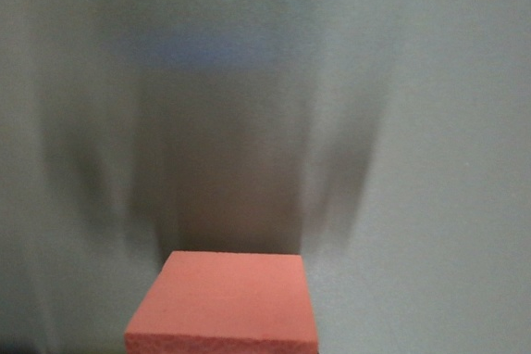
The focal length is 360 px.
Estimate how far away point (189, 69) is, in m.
0.15
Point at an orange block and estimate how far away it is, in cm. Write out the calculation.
Pixel: (220, 334)
Endpoints: (126, 345), (316, 345)
Size in pixels = 316 - 126 = 190 px
Real size ~ 5.8 cm
Distance = focal length * real size / size in pixels = 360 * 5.8 / 190 = 11.0 cm
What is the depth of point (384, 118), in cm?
15.1
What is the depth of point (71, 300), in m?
0.19
